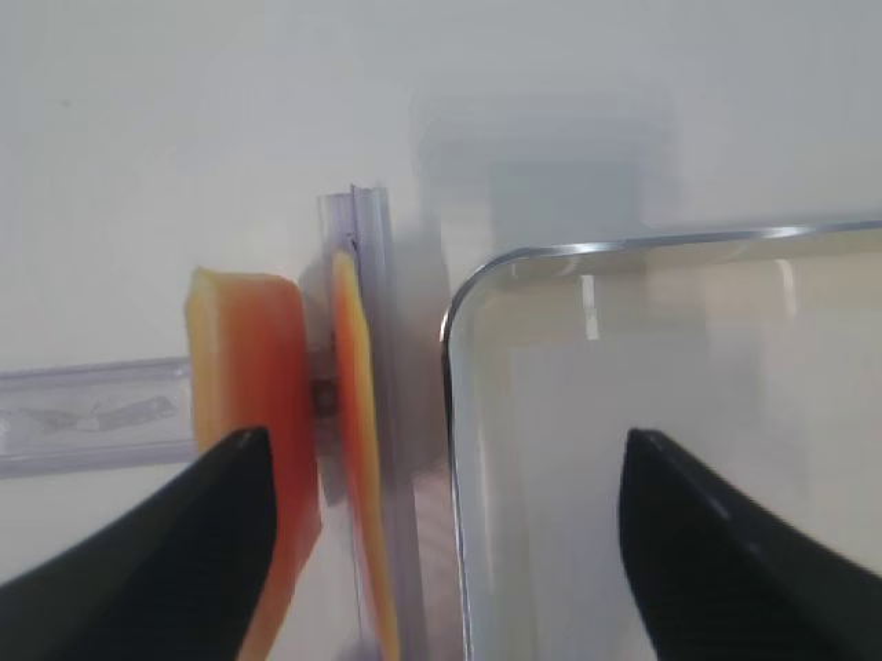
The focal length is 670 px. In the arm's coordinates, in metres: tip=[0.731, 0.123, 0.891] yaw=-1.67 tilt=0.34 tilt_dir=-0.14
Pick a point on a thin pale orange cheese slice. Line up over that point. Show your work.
Thin pale orange cheese slice: at (245, 331)
Spot straight below the gripper: (438, 373)
Offset right in the image: about -0.043 m
Offset up in the image: about 0.020 m
Image right, in the arm's axes = (cos(yaw), sin(yaw)) = (cos(-1.67), sin(-1.67)) = (-0.099, -0.995)
Image up, in the arm's axes = (-sin(yaw), cos(yaw)) = (0.995, -0.099)
Move = offset right * image right + offset up * image up = -0.043 * (-0.099, -0.995) + 0.020 * (0.995, -0.099) = (0.024, 0.041) m
Goal = tip + move = (0.731, 0.123) + (0.024, 0.041) = (0.755, 0.164) m
Distance to move = sqrt(0.024^2 + 0.041^2) = 0.048 m
Lined up before moving (within 0.02 m)? 0.048 >= 0.02, so no
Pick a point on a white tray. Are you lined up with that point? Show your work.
White tray: at (733, 340)
Spot straight below the gripper: (438, 373)
Offset right in the image: about 0.098 m
Offset up in the image: about 0.009 m
Image right, in the arm's axes = (cos(yaw), sin(yaw)) = (cos(-1.67), sin(-1.67)) = (-0.099, -0.995)
Image up, in the arm's axes = (-sin(yaw), cos(yaw)) = (0.995, -0.099)
Move = offset right * image right + offset up * image up = 0.098 * (-0.099, -0.995) + 0.009 * (0.995, -0.099) = (-0.001, -0.098) m
Goal = tip + move = (0.731, 0.123) + (-0.001, -0.098) = (0.730, 0.025) m
Distance to move = sqrt((-0.001)^2 + (-0.098)^2) = 0.098 m
Lined up (within 0.02 m)? 0.098 >= 0.02, so no
